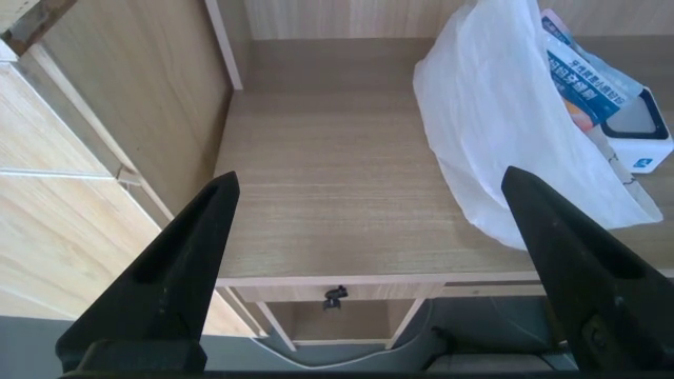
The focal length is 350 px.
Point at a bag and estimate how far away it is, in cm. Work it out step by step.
Location: (495, 125)
Endpoints: (445, 181), (566, 110)
Size in pixels = sqrt((566 - 445)**2 + (181 - 110)**2) = 140 px
Real size ~ 15.8 cm
Depth = focal length * real size / size in pixels = 350 * 15.8 / 140 = 39.5 cm
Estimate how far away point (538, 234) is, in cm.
10.6
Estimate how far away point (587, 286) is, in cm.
8.4
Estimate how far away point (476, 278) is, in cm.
40.2
